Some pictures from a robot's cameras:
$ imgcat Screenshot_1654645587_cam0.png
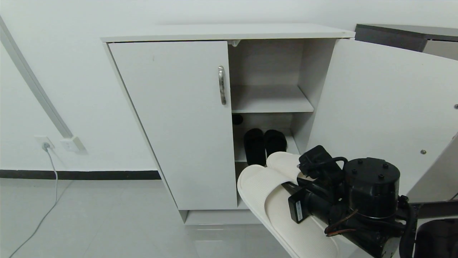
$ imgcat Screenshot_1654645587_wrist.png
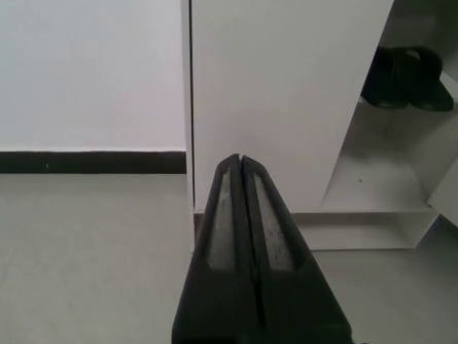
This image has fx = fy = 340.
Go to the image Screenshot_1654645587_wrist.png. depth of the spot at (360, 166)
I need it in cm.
Approx. 74.8 centimetres
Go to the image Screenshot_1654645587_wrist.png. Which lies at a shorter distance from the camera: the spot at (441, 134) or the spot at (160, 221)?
The spot at (441, 134)
